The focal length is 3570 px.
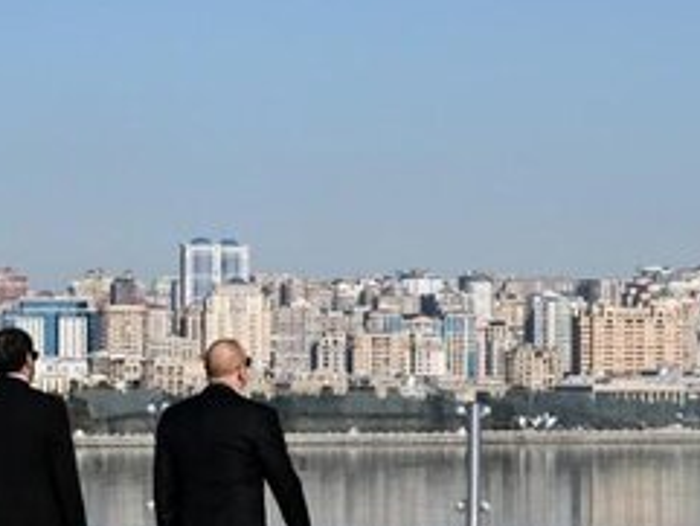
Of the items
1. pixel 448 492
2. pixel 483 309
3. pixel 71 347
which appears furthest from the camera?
pixel 483 309

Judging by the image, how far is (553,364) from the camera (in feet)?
77.6

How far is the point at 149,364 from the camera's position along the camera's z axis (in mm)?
22108

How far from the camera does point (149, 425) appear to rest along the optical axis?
67.5 feet

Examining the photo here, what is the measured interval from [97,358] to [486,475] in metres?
4.21

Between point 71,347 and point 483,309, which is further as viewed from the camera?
point 483,309

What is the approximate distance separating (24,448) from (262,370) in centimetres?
1064

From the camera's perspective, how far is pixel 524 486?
63.6ft

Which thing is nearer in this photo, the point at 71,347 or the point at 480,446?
the point at 480,446

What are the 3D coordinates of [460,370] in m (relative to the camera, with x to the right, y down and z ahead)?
(0.72, 0.70, 23.17)

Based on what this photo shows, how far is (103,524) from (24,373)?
5.91 metres

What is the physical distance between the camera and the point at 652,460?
20290 millimetres

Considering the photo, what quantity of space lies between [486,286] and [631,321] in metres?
8.45

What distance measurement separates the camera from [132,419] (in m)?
20.6

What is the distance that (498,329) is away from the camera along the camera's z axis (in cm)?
2655

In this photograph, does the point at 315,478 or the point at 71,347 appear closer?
the point at 315,478

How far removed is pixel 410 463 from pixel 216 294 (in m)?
6.13

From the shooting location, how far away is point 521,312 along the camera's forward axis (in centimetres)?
3254

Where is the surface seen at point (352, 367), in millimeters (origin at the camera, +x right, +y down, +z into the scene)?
(20, 725, 24726)

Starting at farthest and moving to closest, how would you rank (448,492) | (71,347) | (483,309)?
(483,309) → (71,347) → (448,492)

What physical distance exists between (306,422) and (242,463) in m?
8.06

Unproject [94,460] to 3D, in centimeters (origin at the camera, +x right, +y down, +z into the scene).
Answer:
(-139, 107, 1942)

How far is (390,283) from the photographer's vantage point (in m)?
36.1
